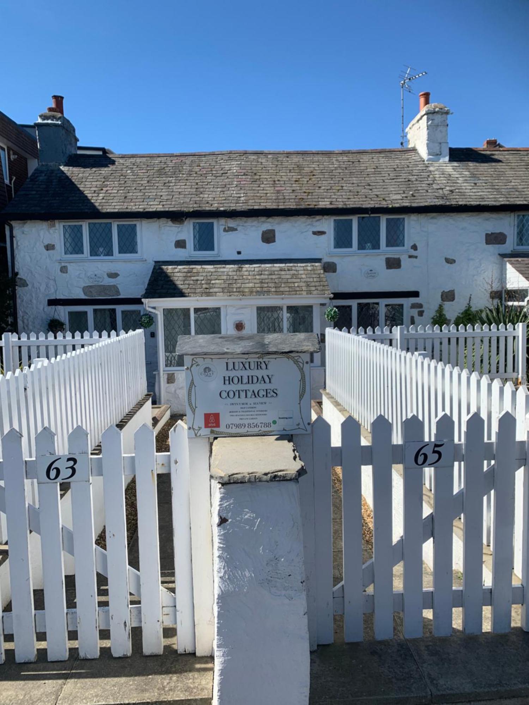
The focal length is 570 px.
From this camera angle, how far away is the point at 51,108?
16203 mm

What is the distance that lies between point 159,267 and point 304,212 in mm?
3835

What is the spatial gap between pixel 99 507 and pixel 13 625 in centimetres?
241

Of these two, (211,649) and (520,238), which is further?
(520,238)

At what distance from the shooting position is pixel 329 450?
292cm

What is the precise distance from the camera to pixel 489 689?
2.61 meters

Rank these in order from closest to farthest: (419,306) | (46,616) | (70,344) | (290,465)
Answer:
(290,465), (46,616), (70,344), (419,306)

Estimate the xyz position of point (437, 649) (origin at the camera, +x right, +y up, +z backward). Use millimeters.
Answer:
(891, -1536, -2936)

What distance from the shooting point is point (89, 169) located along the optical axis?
15703 mm

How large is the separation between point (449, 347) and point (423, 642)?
8.50 meters

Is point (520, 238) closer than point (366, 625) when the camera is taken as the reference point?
No

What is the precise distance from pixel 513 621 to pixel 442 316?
37.6 feet

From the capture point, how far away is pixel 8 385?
4.03 meters

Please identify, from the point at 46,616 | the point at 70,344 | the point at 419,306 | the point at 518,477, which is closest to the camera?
the point at 46,616

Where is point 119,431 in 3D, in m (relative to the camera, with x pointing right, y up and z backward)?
(-0.71, -0.39, -2.79)

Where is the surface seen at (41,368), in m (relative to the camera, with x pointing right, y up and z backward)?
(-1.83, -0.13, -4.68)

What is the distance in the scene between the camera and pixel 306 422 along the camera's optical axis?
2.83m

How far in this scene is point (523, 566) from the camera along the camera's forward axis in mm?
3111

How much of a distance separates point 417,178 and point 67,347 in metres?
10.4

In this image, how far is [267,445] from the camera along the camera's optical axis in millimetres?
2680

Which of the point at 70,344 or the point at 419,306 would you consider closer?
the point at 70,344

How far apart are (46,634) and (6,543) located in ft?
2.99

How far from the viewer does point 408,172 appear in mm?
15594
